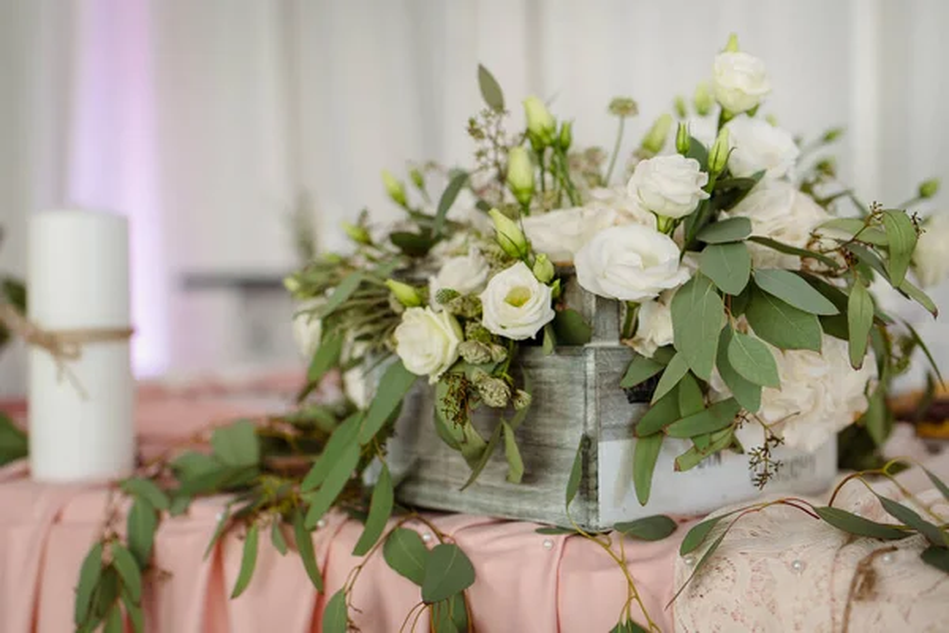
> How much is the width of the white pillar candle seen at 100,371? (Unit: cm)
Roughly 6.3 cm.
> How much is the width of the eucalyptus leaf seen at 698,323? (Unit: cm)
Roughly 2.4 cm.
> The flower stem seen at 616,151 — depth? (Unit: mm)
Around 842 mm.
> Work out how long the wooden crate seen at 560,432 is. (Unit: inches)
I make the wooden crate seen at 560,432 about 9.0 in.
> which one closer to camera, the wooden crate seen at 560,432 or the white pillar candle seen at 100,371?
The wooden crate, by the look of it.
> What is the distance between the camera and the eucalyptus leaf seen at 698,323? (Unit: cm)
Close to 70.3 cm.
